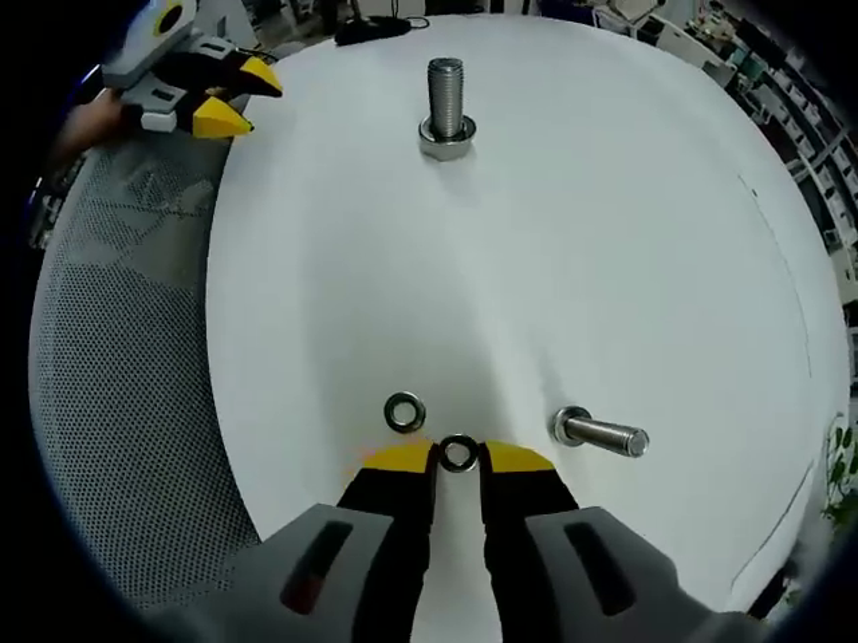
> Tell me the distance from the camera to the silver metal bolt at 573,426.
Depth: 11.0 cm.
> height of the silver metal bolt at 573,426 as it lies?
It stands 6.1 cm high.
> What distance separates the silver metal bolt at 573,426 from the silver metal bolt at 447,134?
17.5 cm
